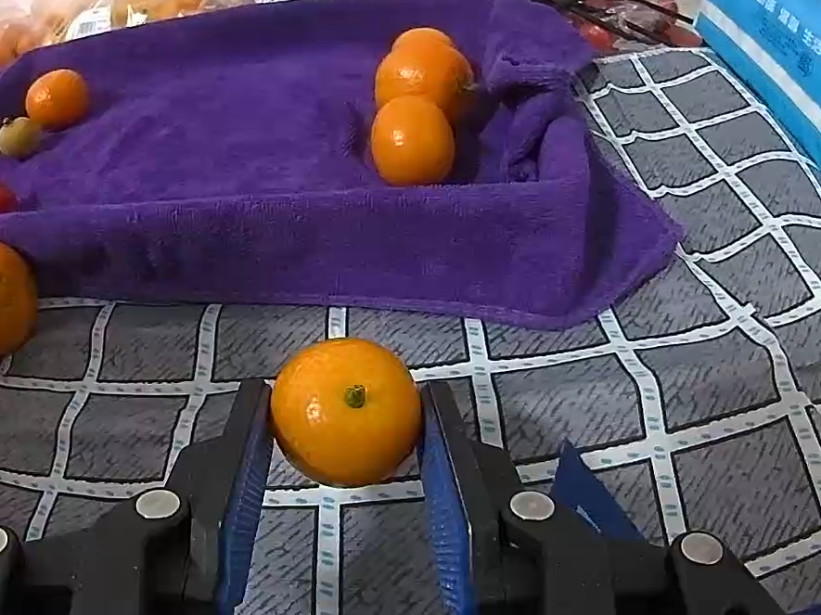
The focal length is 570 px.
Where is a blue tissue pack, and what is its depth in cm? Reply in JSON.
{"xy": [817, 67], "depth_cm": 18.0}
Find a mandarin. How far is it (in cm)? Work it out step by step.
Location: (346, 410)
Edges: (270, 412), (421, 412)
Size in pixels = 421 - 270 = 151 px
Real size ≈ 2.9 cm
Depth = focal length × real size / size in pixels = 570 × 2.9 / 151 = 10.9 cm
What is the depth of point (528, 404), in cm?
14.1
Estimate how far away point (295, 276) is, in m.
0.180
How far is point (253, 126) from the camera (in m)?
0.274
